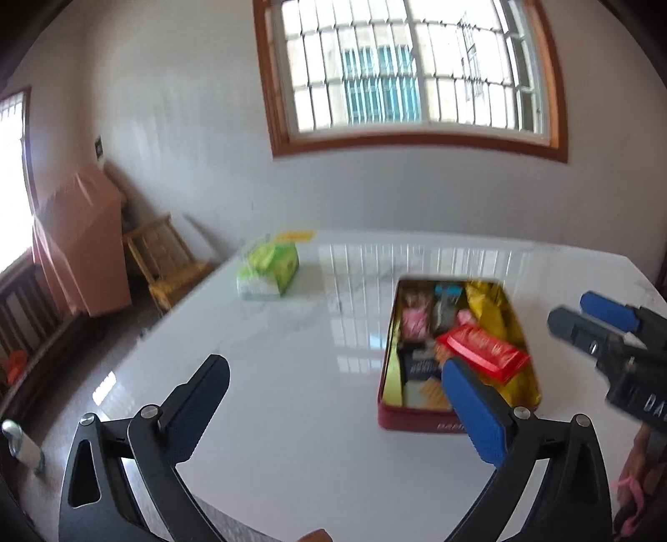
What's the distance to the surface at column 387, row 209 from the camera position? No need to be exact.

47 in

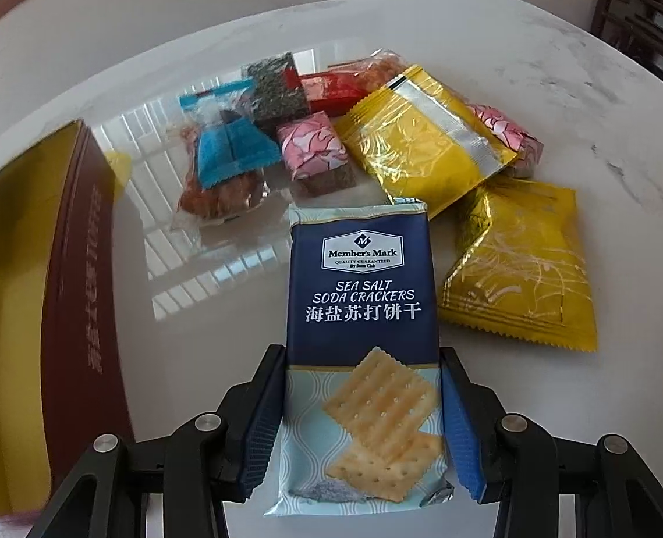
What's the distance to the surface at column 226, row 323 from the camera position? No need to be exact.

6 in

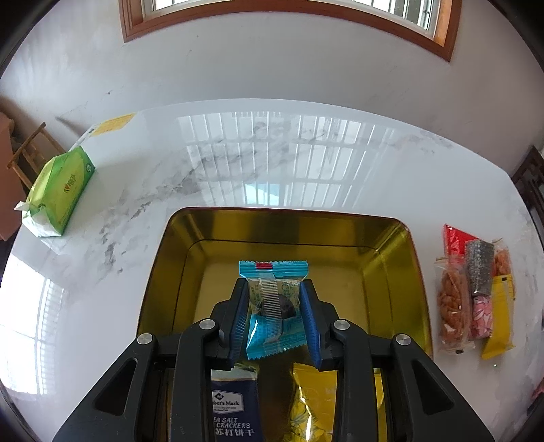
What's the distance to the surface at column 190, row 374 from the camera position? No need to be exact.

2 in

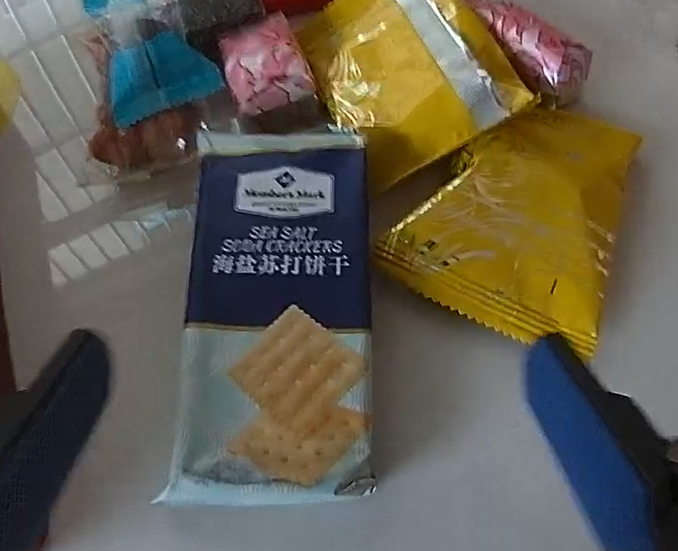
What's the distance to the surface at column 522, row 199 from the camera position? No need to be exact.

6 in

